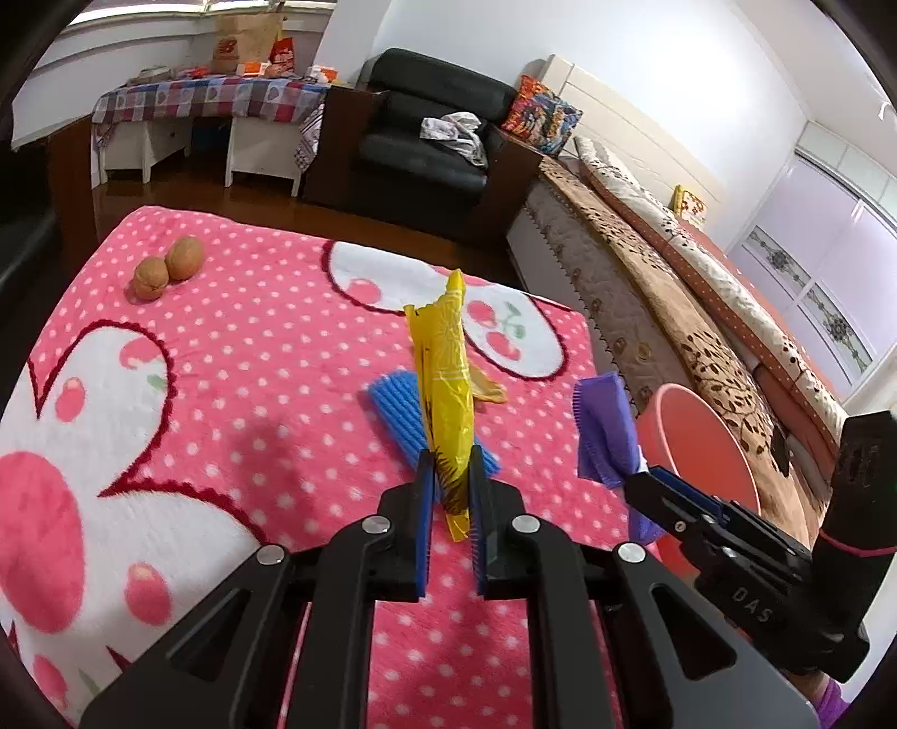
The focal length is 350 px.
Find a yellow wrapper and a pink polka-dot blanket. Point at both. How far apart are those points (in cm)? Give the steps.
Yellow wrapper: at (437, 332), depth ≈ 12.4 cm
Pink polka-dot blanket: at (182, 431), depth ≈ 15.2 cm
Offset in the image plane ≈ 15.7 cm
Depth offset = 15.2 - 12.4 = 2.8 cm
Total distance = √(offset in the image plane² + depth offset²) = √(15.7² + 2.8²) = 15.9 cm
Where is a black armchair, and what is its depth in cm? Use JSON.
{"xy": [375, 168], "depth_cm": 117.3}
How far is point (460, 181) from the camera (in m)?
1.239
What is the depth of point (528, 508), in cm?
21.4
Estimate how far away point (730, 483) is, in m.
0.322
